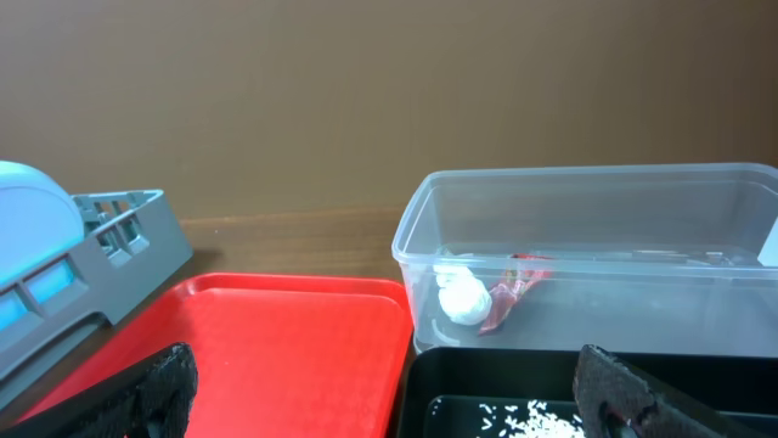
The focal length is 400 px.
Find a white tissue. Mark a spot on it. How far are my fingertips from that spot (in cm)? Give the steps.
Where the fingertips would meet: at (384, 363), depth ≈ 9.5 cm
White tissue: at (463, 296), depth ≈ 30.0 cm
Forward = object depth - fingertip depth = 30.0 - 9.5 = 20.5 cm
Right of the fingertips ≈ 6.0 cm
Down from the fingertips ≈ 2.5 cm
Total distance = √(forward² + right² + down²) = √(20.5² + 6.0² + 2.5²) = 21.5 cm
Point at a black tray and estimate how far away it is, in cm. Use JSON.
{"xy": [460, 377], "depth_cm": 29.6}
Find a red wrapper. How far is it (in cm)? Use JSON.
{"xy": [517, 280], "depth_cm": 27.6}
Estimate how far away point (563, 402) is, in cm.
28.3
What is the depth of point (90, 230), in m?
0.574
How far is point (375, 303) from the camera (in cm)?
41.6
